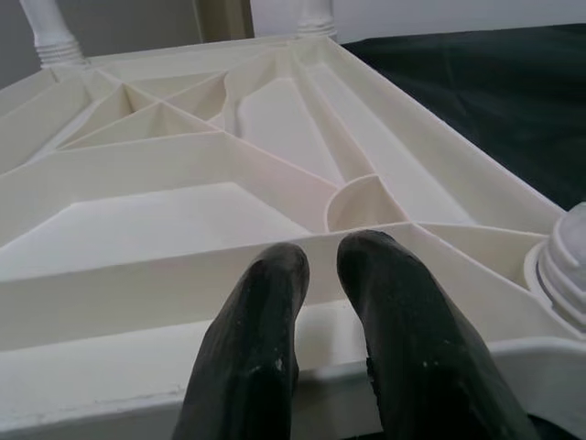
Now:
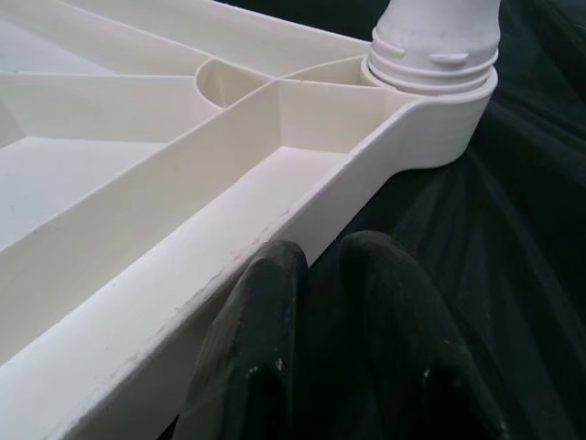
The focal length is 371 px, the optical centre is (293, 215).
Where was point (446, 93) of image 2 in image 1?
out of view
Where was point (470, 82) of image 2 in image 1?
out of view
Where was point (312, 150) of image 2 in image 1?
out of view
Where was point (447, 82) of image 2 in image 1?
out of view
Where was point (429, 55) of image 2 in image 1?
out of view
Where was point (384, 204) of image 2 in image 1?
out of view
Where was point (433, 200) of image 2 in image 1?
out of view
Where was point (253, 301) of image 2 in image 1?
on the gripper
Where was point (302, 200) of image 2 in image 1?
out of view
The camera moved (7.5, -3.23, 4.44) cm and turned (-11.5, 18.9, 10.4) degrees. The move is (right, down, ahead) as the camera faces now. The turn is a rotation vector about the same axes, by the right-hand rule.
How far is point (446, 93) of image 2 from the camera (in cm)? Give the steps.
Same point in image 1: out of view, so can't triangulate
Estimated depth ≈ 15.5 cm
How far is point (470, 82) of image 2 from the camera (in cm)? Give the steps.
Same point in image 1: out of view, so can't triangulate
Estimated depth ≈ 15.5 cm
